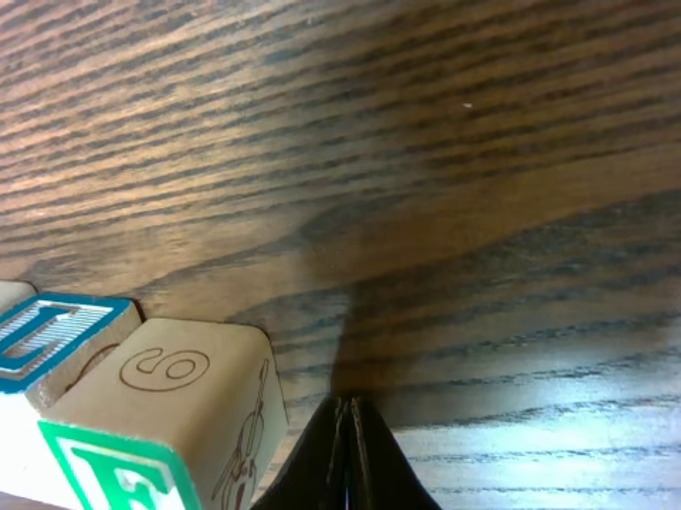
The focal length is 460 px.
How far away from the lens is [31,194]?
3.79 inches

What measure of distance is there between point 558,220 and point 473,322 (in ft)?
0.074

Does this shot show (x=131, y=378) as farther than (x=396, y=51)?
Yes

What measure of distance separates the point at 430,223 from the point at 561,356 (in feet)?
0.105

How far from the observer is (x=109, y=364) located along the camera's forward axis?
0.087 meters

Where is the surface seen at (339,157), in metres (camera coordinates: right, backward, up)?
(0.000, -0.072, 0.015)

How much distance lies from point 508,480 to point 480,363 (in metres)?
0.031

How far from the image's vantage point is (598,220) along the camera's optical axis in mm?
65

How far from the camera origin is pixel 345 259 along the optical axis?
8.0 cm

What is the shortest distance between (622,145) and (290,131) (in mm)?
47

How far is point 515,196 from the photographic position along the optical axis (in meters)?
0.067

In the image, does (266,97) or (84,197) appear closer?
(266,97)

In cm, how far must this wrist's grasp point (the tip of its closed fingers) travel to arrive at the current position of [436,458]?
2.1

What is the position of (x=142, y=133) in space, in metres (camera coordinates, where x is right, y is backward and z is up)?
(-0.035, -0.081, 0.021)

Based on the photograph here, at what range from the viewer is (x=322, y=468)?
64 mm

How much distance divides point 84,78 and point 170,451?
2.51 inches

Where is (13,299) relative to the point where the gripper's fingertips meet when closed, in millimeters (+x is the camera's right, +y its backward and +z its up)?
(-76, -10, 24)

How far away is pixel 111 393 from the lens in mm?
80

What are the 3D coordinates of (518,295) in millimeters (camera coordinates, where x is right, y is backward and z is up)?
(29, -74, -6)

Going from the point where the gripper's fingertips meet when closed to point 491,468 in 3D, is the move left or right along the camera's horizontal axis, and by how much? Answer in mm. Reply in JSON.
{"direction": "right", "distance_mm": 30}

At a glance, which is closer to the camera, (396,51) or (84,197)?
(396,51)

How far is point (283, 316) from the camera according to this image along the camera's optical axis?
9.1 cm

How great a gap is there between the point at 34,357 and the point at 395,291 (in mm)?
68

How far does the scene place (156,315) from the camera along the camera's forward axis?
0.102m
